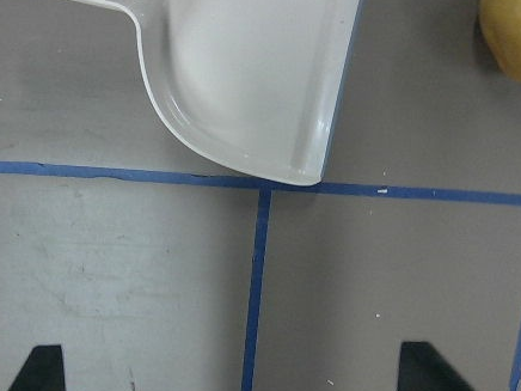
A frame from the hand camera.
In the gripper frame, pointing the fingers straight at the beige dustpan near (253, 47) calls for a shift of 1.2 in right and 4.3 in up.
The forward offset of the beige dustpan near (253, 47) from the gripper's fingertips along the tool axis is 12.3 in.
